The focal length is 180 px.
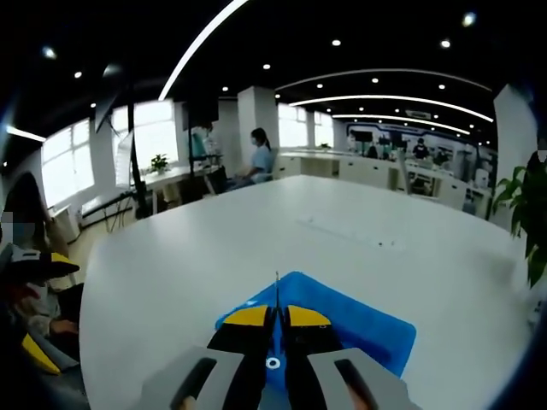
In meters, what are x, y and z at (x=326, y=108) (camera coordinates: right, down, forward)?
(1.646, -3.587, 5.015)

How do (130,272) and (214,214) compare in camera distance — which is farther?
(214,214)

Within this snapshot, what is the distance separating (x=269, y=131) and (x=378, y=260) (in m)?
3.926

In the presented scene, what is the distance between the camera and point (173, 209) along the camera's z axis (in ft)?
2.109

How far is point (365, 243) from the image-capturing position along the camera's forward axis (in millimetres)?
365

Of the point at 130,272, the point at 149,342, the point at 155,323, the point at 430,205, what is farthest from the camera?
the point at 430,205

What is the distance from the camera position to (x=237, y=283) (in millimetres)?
278

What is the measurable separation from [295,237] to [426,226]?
410 millimetres

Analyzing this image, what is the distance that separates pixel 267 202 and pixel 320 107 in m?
5.770

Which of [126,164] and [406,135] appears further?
[406,135]

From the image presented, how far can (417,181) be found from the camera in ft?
10.582

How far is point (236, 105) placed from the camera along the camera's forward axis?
3844 millimetres

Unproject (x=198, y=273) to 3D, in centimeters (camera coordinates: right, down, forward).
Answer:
(-14.2, 10.3, 29.8)

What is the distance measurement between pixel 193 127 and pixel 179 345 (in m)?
1.776

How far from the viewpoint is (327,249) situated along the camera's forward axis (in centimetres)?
35.8

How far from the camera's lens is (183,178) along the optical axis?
5.888ft

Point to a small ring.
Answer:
[273,363]

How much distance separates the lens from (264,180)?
2215 millimetres

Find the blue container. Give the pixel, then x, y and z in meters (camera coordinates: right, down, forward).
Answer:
(367,329), at (0.102, 0.124, 0.153)
